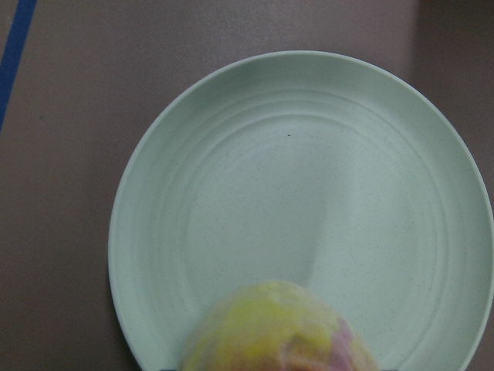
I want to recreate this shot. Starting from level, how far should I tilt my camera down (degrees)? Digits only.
79
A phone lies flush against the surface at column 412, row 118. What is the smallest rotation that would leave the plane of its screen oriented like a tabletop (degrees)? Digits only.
38
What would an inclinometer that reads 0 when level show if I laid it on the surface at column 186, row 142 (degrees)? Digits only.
30
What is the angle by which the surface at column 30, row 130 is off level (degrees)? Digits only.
0
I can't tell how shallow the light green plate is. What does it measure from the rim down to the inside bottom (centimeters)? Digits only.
2.3
